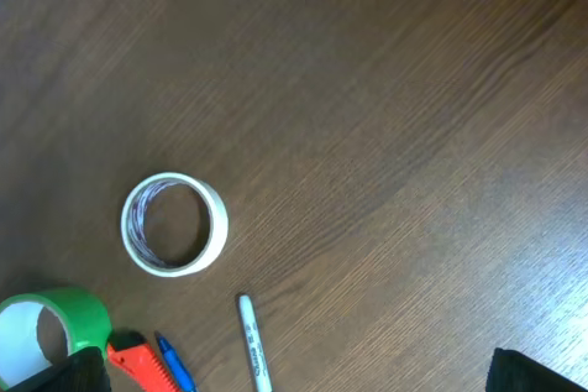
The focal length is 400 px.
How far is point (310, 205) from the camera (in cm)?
35.4
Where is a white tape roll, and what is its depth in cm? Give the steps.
Position in the image: (161, 181)
Opposite edges: (121, 225), (227, 225)
Span in pixels = 227 - 121 = 106 px
Real span: about 9.4 cm
Distance = focal length * real span / span in pixels = 400 * 9.4 / 106 = 35.5 cm
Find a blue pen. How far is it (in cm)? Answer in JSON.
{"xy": [183, 377], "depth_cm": 35.8}
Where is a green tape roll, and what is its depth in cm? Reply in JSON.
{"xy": [15, 359], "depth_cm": 36.0}
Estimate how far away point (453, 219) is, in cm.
33.5
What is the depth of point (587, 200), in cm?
31.9
